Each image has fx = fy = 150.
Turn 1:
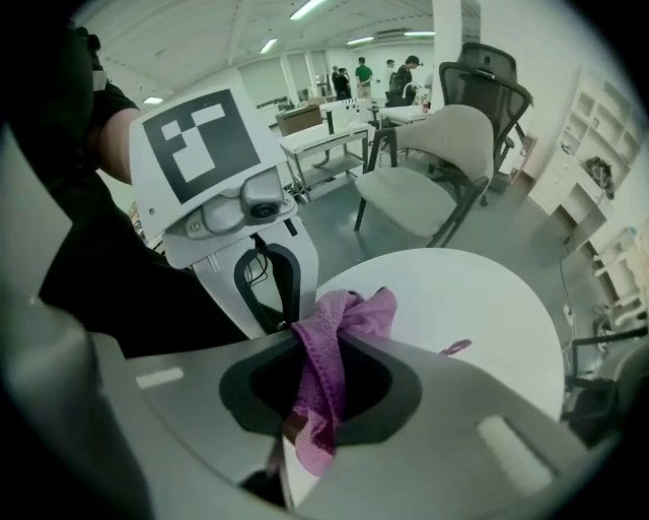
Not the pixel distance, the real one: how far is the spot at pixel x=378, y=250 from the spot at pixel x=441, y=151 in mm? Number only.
680

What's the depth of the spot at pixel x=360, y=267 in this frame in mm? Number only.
225

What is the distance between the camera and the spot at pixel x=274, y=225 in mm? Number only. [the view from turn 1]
115

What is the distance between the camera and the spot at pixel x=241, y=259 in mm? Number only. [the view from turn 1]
103

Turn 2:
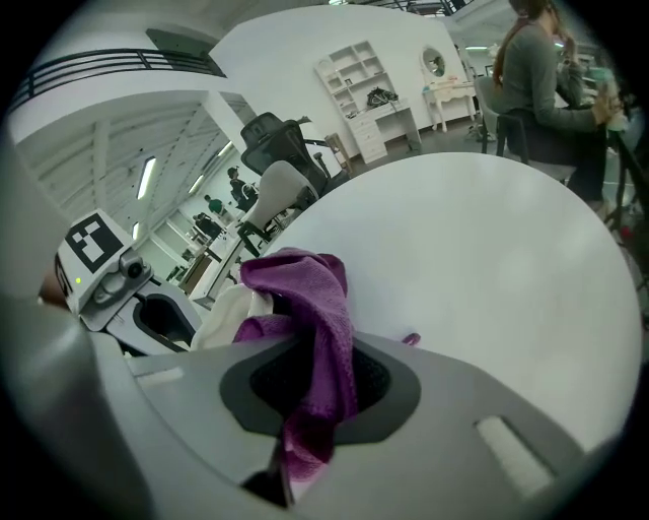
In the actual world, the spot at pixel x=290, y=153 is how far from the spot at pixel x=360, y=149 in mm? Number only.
1632

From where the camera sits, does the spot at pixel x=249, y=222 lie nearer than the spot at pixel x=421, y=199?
nope

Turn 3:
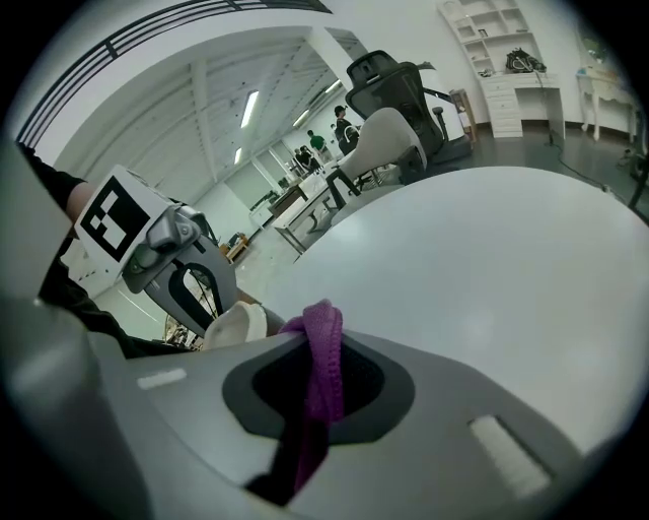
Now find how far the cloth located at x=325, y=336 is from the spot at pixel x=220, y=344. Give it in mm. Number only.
126

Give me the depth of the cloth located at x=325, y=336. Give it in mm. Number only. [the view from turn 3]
79

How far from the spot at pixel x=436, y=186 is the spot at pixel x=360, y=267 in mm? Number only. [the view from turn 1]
678

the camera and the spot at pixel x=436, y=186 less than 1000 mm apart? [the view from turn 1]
yep

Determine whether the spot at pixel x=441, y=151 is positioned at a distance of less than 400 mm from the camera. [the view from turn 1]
nope

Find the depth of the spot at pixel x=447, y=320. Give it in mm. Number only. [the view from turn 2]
92

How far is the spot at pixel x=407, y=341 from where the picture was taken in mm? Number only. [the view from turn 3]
99

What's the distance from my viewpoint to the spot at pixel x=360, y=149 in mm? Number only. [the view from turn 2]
2211

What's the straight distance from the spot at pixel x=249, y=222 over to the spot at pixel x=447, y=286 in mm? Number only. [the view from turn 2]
1028

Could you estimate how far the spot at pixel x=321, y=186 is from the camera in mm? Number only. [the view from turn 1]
1475

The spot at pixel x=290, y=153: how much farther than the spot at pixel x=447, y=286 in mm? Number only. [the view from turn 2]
1034

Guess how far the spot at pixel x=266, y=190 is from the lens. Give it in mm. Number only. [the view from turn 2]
914

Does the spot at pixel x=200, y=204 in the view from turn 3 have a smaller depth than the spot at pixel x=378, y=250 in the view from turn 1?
nope

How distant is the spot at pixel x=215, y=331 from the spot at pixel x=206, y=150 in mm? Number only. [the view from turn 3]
4335

